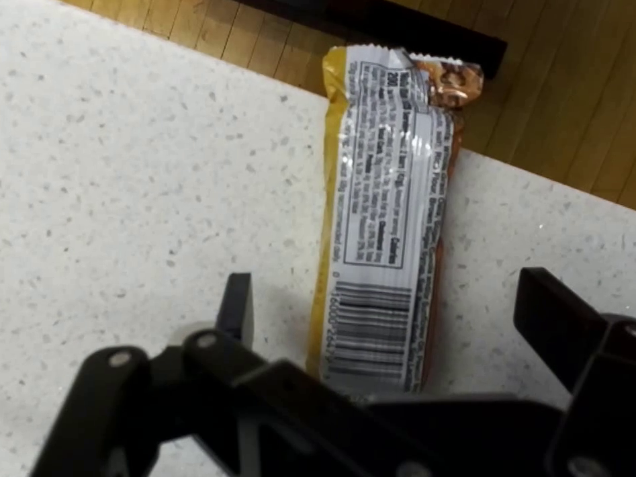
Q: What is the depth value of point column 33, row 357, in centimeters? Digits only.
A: 19.1
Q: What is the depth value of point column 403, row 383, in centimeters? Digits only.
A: 16.8
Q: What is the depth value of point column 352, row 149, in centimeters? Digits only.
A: 15.8
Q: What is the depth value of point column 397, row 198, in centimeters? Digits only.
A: 15.8
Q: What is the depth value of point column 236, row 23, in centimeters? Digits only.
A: 100.4
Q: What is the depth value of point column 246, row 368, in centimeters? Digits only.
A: 9.9
